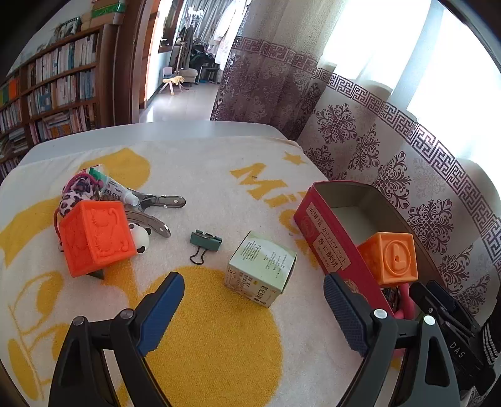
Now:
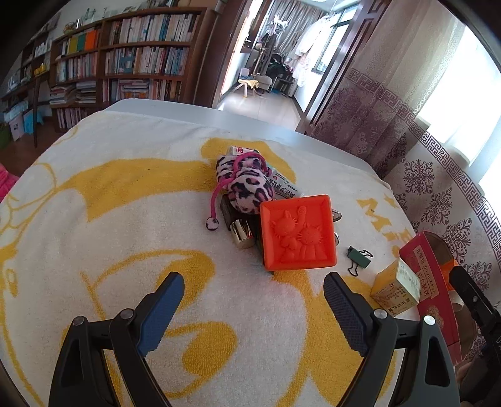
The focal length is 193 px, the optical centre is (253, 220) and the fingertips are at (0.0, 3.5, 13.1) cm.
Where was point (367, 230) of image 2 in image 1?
[235, 203]
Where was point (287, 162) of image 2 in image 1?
[148, 160]
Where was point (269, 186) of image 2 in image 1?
[77, 203]
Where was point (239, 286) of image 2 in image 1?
[77, 293]
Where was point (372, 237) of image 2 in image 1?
[242, 209]
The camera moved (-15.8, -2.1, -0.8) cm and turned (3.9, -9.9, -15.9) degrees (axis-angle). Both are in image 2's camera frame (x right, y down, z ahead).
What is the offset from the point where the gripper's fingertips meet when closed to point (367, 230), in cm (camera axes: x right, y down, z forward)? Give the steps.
Match in image 1: (235, 203)
Lens distortion: too large to triangulate
Depth ≈ 27.4 cm
Right of the camera ≈ 18.5 cm
Down from the camera ≈ 1.6 cm
From the fingertips = (right, down, depth) − fingertips = (18.5, 1.6, 27.4) − (0.0, 3.5, 13.1) = (18.5, -1.9, 14.3) cm
Would the fingertips close on that exact spot? no
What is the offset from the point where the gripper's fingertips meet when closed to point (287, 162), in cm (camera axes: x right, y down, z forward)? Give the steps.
Match in image 1: (148, 160)
Lens distortion: too large to triangulate
Depth ≈ 32.6 cm
Right of the camera ≈ 6.0 cm
Down from the camera ≈ -10.1 cm
From the fingertips = (right, down, depth) − fingertips = (6.0, -10.1, 32.6) − (0.0, 3.5, 13.1) = (6.0, -13.6, 19.5) cm
Would the fingertips close on that exact spot? no
